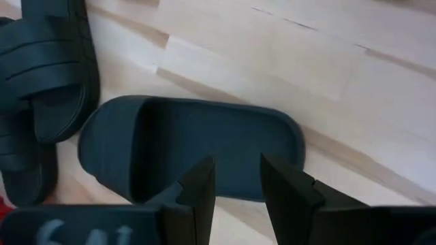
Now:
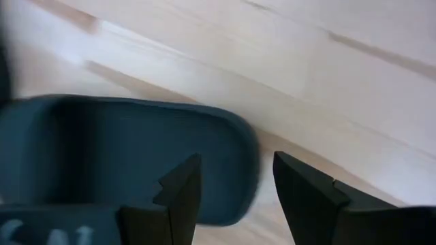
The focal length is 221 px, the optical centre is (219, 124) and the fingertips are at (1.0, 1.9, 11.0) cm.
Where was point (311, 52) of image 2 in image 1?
[350, 65]
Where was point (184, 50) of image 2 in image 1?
[239, 60]
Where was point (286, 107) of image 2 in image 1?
[327, 109]
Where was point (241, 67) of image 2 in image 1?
[288, 74]
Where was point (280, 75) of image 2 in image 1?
[322, 82]
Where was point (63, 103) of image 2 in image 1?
[148, 104]
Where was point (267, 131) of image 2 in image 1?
[310, 128]
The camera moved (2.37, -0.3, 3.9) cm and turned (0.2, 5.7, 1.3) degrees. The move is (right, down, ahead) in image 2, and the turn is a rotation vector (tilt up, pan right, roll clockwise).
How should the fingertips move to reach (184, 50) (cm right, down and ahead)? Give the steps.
Same point in image 1: (239, 60)
Lens distortion: small
Corrected for the turn = (239, 60) rotated by (-0.2, -5.7, -1.3) degrees = (216, 61)
Shift in x = 216 − 184 = 32 px
Pixels from centre = 216 − 219 = -3 px
Depth = (focal length × move right − pixels from centre × move ahead) / shift = (221 × 2.37 − (-3) × 3.9) / 32 = (523.77 − (-11.7)) / 32 = 535.47 / 32 = 16.7 cm
Right of the camera = (x − centre x) × depth / focal length = (184 − 219) × 16.7 / 221 = -2.6 cm
Down from the camera = (y − centre y) × depth / focal length = (50 − 124) × 16.7 / 221 = -5.6 cm
From the fingertips = (right, down, depth) − fingertips = (-2.6, -5.6, 16.7) − (1.0, 1.9, 11.0) = (-3.6, -7.5, 5.7) cm
Is that point where the fingertips would close? no
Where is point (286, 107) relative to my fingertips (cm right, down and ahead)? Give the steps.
Same point in image 1: (327, 109)
Lens distortion: small
Corrected for the turn = (327, 109) rotated by (-0.2, -5.7, -1.3) degrees = (301, 108)
Shift in x = 301 − 286 = 15 px
Pixels from centre = 301 − 219 = 82 px
Depth = (focal length × move right − pixels from centre × move ahead) / shift = (221 × 2.37 − 82 × 3.9) / 15 = (523.77 − 319.8) / 15 = 203.97 / 15 = 13.6 cm
Right of the camera = (x − centre x) × depth / focal length = (286 − 219) × 13.6 / 221 = 4.1 cm
Down from the camera = (y − centre y) × depth / focal length = (107 − 124) × 13.6 / 221 = -1.0 cm
From the fingertips = (right, down, depth) − fingertips = (4.1, -1.0, 13.6) − (1.0, 1.9, 11.0) = (3.1, -2.9, 2.6) cm
Is that point where the fingertips would close? no
